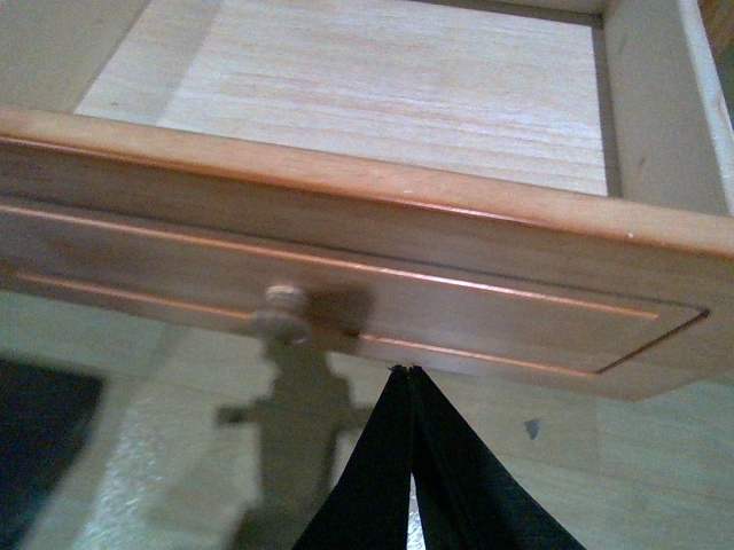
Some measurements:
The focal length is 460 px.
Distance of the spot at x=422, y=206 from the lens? roughly 9.8 cm
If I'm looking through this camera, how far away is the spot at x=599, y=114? roughly 26.7 cm
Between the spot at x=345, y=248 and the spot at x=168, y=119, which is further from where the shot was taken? the spot at x=168, y=119
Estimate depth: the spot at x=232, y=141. roughly 10.3 cm
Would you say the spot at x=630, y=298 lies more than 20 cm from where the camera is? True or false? false
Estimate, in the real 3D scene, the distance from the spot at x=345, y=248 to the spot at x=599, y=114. roughly 22.4 cm
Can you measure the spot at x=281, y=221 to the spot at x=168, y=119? roughly 18.4 cm
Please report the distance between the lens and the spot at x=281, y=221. roughly 11.3 cm
